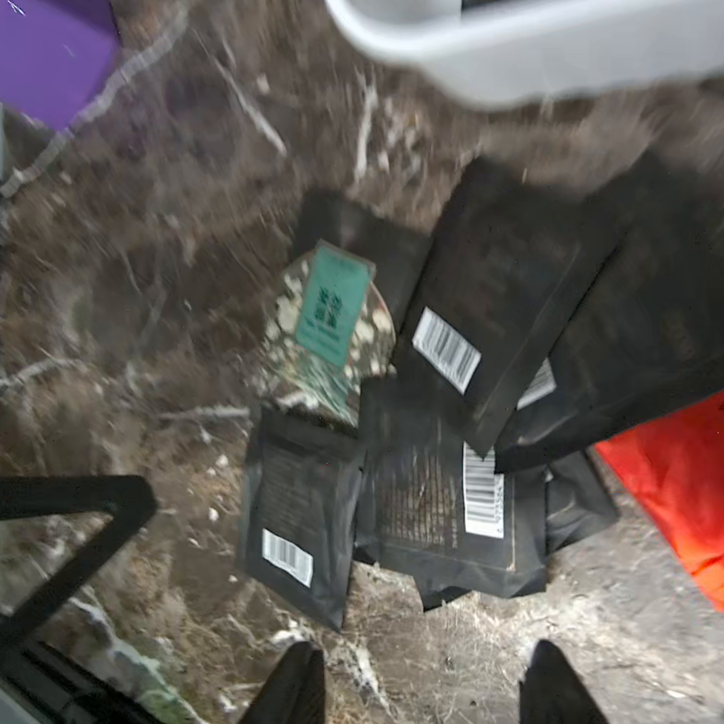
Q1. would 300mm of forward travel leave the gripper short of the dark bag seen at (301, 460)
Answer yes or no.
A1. No

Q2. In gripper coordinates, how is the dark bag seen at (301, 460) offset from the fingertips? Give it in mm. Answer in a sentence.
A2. Shift 58mm to the left, 57mm down and 139mm forward.

